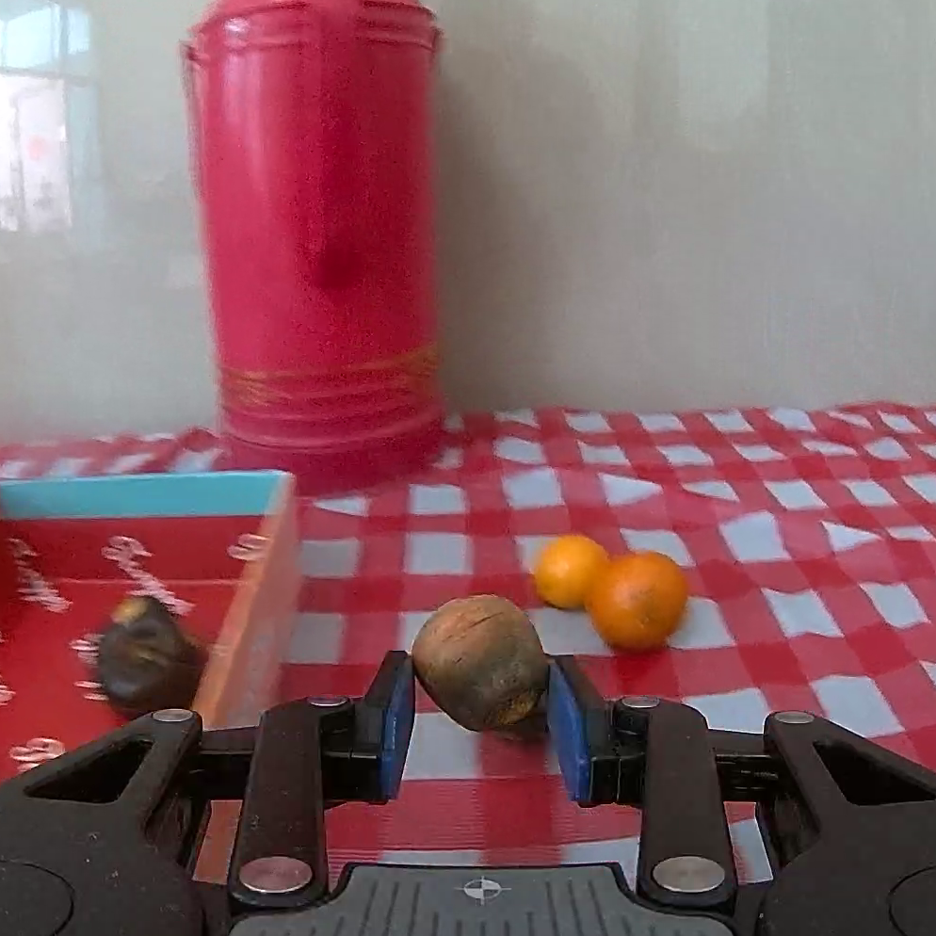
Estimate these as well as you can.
- Camera distance of the small orange at 637,601 in inches?
= 10
